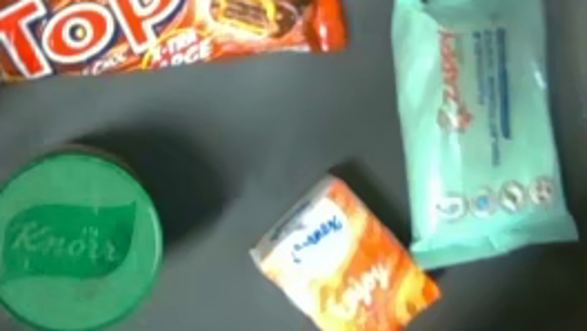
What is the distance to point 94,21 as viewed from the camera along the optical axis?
0.997ft

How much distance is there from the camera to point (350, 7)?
35.0cm

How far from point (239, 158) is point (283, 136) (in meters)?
0.024

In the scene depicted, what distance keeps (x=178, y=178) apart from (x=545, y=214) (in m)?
0.170

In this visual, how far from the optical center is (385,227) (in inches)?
14.19

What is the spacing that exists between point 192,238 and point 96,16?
11.2 centimetres

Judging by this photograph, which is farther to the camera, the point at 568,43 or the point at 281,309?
the point at 568,43

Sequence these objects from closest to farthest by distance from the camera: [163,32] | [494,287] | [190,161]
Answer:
[163,32]
[190,161]
[494,287]

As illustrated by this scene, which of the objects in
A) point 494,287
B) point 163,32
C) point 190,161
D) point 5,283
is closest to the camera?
point 5,283

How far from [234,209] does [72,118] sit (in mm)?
88

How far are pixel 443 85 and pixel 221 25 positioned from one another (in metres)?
0.102

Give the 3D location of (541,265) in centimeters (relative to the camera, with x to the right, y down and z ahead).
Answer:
(11.7, 4.9, 37.9)

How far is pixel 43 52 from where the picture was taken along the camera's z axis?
299 mm

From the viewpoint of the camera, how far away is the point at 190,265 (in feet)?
1.116

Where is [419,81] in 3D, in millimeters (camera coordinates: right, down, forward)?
(54, -38, 341)

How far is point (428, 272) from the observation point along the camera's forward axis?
364 mm

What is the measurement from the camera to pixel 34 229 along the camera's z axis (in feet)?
0.792

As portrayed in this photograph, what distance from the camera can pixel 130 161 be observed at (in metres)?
0.331

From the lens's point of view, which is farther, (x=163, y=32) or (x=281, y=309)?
(x=281, y=309)

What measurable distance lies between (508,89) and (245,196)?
0.418 feet

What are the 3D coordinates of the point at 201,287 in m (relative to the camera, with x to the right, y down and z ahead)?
(-0.045, 0.058, 0.342)

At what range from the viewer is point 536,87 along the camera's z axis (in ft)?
1.174

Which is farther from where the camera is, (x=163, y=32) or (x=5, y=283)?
(x=163, y=32)
